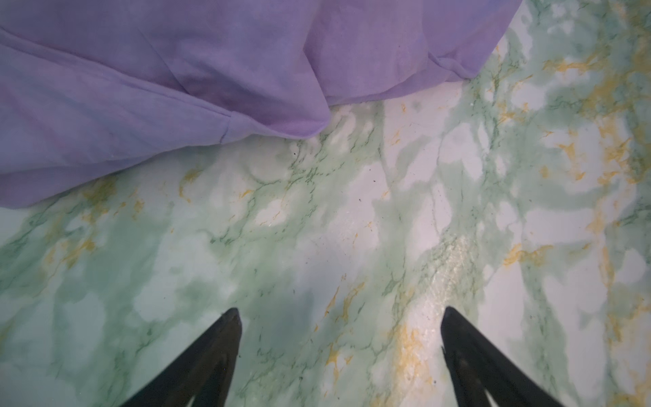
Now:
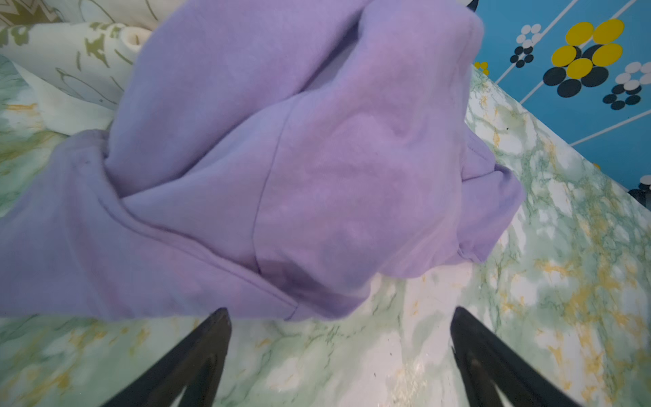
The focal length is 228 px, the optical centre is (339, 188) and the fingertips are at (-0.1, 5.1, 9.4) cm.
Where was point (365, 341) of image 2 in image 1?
[346, 175]
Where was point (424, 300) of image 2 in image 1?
[406, 128]
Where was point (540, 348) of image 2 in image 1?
[548, 148]
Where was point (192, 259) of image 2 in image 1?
[101, 80]
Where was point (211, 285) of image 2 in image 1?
[135, 106]
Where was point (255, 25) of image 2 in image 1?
out of view
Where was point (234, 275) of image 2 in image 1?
[153, 93]
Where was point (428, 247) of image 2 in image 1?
[383, 48]
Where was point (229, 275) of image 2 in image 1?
[148, 93]
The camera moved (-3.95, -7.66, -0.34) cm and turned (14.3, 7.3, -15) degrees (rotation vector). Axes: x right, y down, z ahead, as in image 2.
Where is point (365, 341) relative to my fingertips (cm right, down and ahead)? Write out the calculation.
In image 1: (346, 175)
Lens distortion: small, but non-square pixels can throw off triangulation
Estimated depth ≈ 17.2 cm
Right of the camera ≈ 1.9 cm
Down from the camera ≈ 10.8 cm
Offset = (right, down, depth) − fingertips = (1.9, 10.8, 17.2) − (-0.1, 5.1, 9.4) = (2.0, 5.7, 7.8) cm
Between the fingers? no
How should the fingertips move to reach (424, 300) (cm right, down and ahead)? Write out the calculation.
In image 1: (406, 128)
Lens distortion: small, but non-square pixels can throw off triangulation
Estimated depth ≈ 19.7 cm
Right of the camera ≈ 7.3 cm
Down from the camera ≈ 9.1 cm
Offset = (right, down, depth) − fingertips = (7.3, 9.1, 19.7) − (-0.1, 5.1, 9.4) = (7.4, 4.0, 10.3) cm
Between the fingers? no
